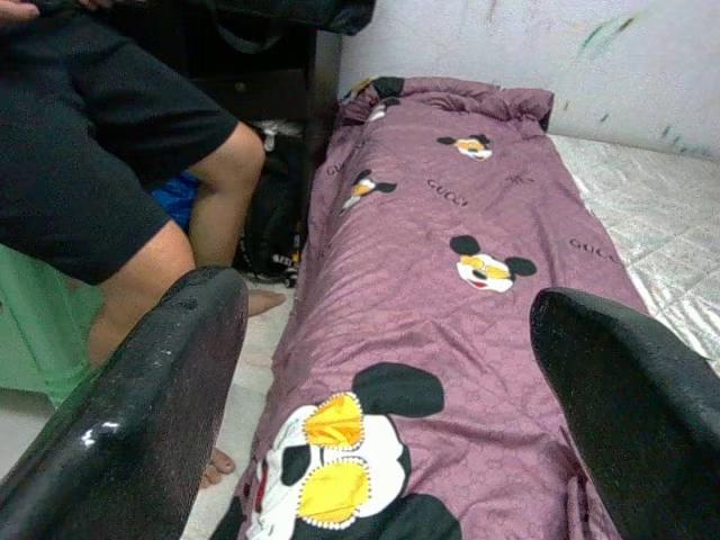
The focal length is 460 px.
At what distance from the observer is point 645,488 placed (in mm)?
65

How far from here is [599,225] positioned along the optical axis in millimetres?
864

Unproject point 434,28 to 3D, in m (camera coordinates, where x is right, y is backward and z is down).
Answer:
(0.197, -1.237, -0.650)

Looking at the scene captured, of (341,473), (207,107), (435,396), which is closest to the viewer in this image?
(341,473)

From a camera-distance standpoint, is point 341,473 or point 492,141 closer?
point 341,473

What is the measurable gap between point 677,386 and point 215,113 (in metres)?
0.857

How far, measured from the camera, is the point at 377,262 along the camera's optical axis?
2.281ft

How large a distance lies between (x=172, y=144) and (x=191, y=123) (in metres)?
0.049

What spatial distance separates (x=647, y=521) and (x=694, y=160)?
1.589m

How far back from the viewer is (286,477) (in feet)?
1.464

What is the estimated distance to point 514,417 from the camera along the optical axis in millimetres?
483

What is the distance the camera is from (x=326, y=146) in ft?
4.231

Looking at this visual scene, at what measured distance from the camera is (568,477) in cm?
43.7

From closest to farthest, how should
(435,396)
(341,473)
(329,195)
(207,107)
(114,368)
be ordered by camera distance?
(114,368) < (341,473) < (435,396) < (207,107) < (329,195)

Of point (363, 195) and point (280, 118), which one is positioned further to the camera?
point (280, 118)

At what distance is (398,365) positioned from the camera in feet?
1.766

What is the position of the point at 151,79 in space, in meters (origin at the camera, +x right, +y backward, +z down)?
(-0.337, -0.732, -0.303)

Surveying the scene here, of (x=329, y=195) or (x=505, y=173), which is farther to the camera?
(x=329, y=195)

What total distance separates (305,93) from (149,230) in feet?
1.937

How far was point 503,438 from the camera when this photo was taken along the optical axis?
466mm

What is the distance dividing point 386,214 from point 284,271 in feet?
1.639

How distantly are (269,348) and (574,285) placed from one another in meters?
0.670

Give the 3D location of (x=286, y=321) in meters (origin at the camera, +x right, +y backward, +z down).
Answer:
(-0.187, -1.137, 0.130)
